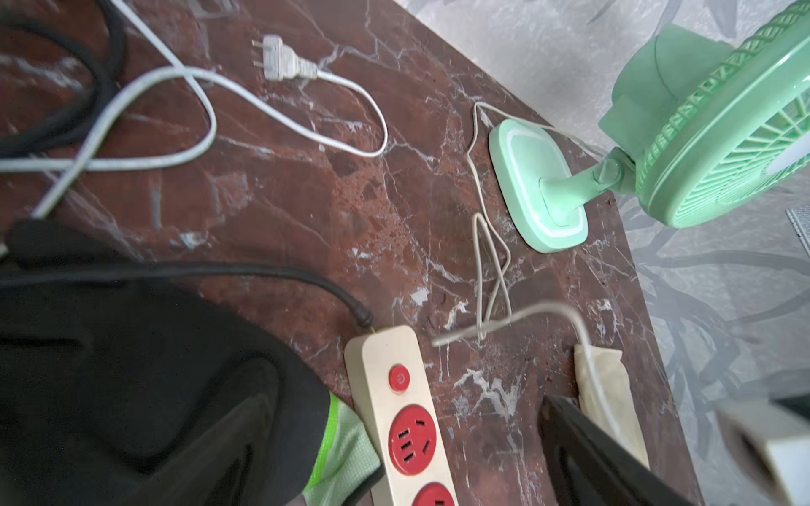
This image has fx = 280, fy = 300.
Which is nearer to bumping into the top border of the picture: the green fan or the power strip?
the green fan
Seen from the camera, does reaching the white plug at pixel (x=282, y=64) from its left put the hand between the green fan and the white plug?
no
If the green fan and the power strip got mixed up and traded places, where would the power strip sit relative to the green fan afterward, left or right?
right
